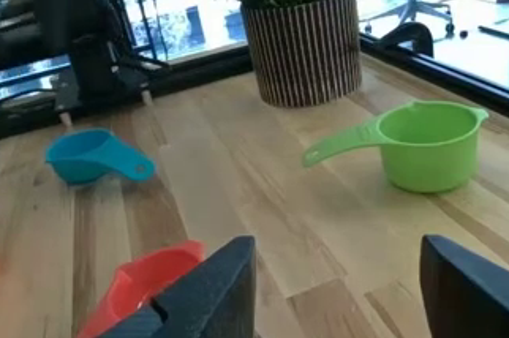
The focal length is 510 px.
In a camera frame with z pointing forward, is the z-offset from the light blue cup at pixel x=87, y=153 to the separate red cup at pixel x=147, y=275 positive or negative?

negative

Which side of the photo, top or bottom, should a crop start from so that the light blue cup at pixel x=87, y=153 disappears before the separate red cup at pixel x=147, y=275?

top

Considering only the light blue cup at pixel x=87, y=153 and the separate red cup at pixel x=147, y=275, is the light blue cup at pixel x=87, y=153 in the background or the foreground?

the background

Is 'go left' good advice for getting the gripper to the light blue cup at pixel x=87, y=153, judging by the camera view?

yes

